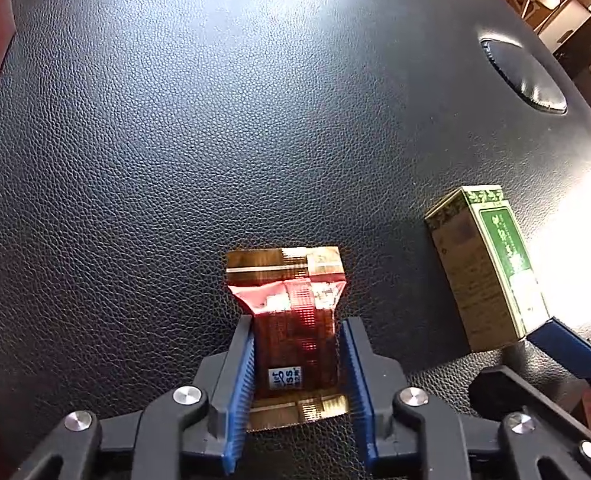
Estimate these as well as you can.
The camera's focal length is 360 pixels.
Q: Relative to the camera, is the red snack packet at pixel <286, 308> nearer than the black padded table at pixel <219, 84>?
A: yes
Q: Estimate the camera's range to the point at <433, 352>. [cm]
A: about 14.9 centimetres
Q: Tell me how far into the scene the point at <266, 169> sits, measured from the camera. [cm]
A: about 15.6 centimetres
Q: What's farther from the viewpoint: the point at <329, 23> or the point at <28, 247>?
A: the point at <329, 23>
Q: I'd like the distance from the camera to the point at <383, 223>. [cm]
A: about 16.6 centimetres
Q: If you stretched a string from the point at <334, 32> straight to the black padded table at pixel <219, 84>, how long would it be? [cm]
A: about 10.2 centimetres
